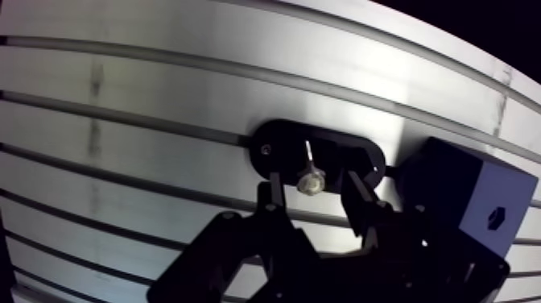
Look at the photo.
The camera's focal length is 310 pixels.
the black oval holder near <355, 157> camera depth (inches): 9
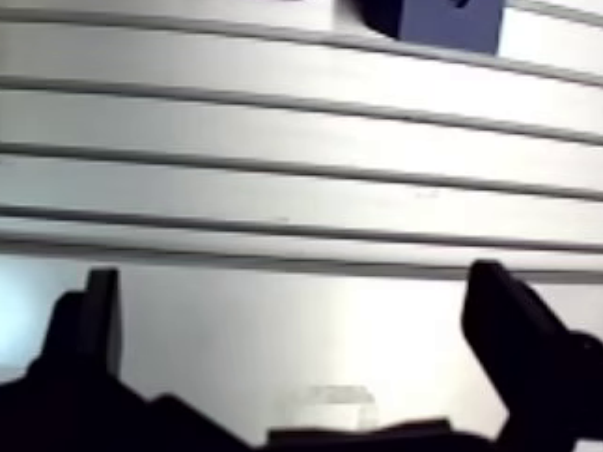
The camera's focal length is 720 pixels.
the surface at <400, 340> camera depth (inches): 24
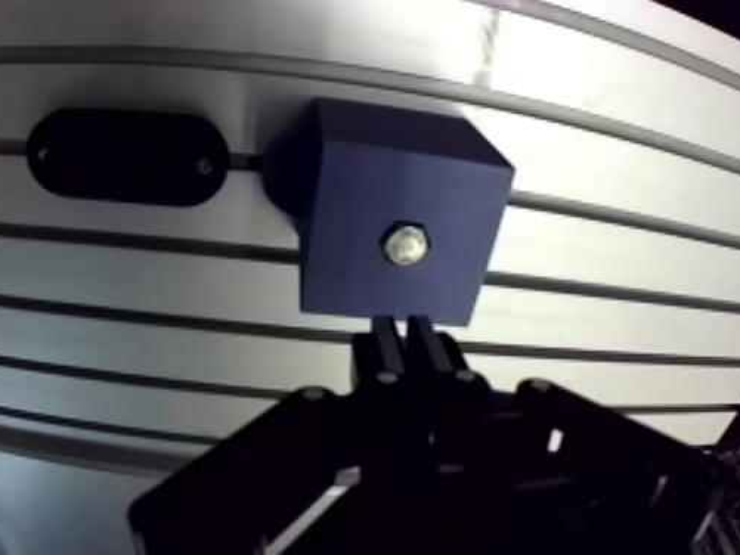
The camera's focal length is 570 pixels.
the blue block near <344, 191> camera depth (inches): 8
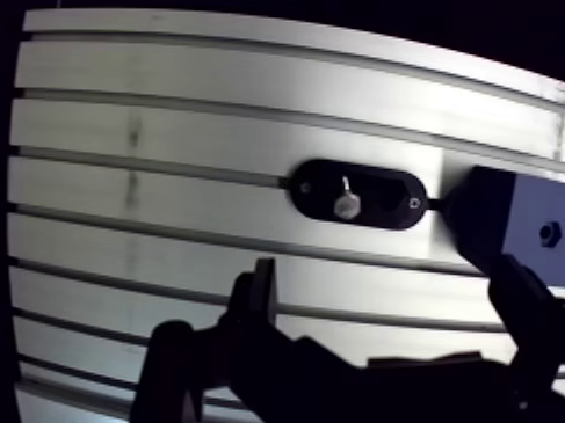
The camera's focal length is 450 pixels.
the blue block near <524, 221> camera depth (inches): 10
